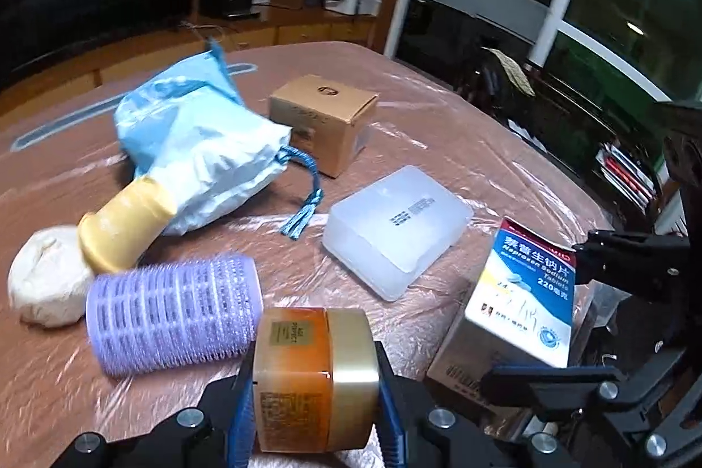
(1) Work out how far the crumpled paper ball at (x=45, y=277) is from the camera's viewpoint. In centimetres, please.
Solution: 12.2 cm.
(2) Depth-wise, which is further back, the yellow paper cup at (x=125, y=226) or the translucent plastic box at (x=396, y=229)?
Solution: The translucent plastic box.
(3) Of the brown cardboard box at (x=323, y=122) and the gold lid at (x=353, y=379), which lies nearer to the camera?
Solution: The gold lid.
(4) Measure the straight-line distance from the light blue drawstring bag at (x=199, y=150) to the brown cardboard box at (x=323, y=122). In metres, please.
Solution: 0.083 m.
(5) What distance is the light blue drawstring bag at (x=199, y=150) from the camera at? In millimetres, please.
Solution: 158 mm.
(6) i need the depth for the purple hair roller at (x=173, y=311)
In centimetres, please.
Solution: 11.9 cm.
